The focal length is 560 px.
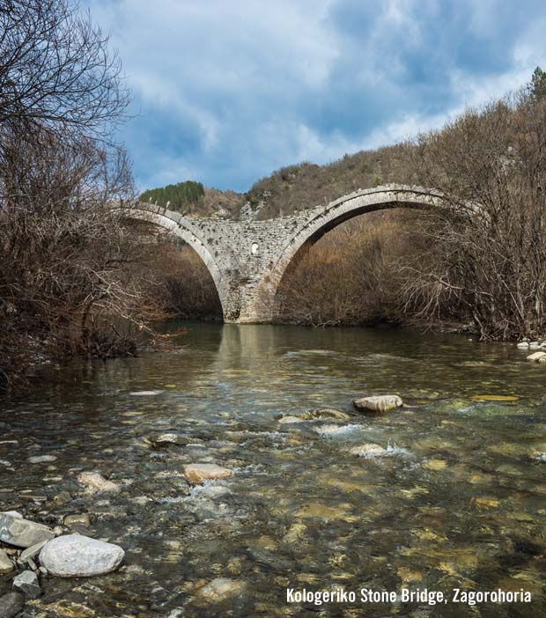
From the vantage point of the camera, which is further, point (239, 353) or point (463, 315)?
point (463, 315)

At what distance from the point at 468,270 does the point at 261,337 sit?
5.66 m

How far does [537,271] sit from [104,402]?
30.6 feet

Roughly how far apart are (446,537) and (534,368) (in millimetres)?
5944

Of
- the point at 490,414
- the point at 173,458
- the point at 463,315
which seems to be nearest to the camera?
the point at 173,458

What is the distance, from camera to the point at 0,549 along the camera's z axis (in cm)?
219

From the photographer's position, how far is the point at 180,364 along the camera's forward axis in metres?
8.66

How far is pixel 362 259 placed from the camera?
19.4 m

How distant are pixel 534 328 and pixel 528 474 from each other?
368 inches

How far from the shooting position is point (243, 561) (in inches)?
86.1

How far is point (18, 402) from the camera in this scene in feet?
17.4

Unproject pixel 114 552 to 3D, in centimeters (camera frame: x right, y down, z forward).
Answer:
(-61, 93, 213)

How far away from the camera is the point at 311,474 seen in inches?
126

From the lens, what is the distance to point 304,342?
13312 mm

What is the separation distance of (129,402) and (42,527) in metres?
3.14

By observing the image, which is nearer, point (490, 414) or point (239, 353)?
point (490, 414)

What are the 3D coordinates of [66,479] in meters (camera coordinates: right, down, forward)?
(-1.15, 0.95, 3.09)

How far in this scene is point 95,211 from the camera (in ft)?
24.0

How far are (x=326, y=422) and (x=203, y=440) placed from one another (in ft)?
3.52

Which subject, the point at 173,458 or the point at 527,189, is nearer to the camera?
the point at 173,458

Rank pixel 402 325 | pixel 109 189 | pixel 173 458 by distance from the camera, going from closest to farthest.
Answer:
pixel 173 458 < pixel 109 189 < pixel 402 325

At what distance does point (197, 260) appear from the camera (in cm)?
2855

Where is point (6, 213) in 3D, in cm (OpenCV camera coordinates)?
(-249, -89, 520)
